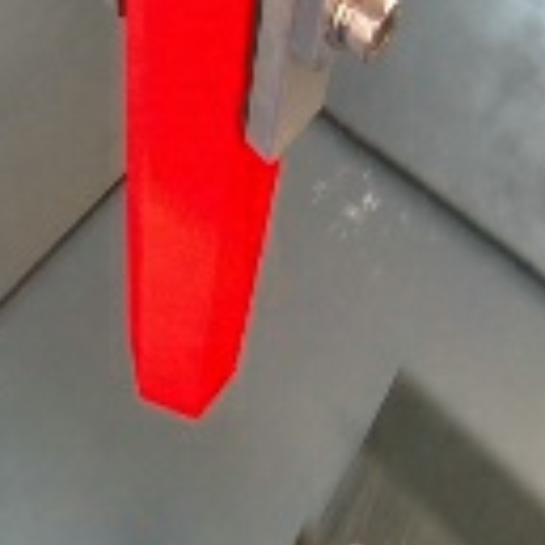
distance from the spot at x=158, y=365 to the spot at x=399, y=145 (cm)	30
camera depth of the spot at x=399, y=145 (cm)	47
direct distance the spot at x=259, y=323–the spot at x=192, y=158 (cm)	27
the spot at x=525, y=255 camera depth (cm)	45
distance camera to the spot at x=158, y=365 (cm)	22
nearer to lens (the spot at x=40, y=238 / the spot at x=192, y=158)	spot at x=192, y=158
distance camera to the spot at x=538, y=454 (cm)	41
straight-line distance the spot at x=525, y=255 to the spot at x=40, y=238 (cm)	31
